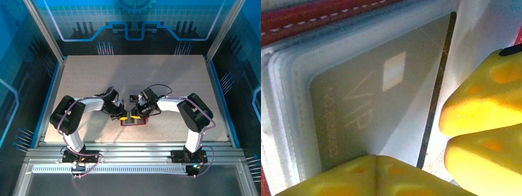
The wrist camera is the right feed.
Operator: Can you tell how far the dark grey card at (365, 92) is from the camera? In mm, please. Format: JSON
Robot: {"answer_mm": 75}
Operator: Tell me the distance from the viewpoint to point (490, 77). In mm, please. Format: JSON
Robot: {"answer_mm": 110}
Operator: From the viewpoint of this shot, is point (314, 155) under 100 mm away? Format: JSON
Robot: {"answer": true}
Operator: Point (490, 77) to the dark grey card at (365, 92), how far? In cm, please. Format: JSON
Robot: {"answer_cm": 5.8}
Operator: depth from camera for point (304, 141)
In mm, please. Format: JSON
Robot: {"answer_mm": 67}
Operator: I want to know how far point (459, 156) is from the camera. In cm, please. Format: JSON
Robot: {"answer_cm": 9.3}
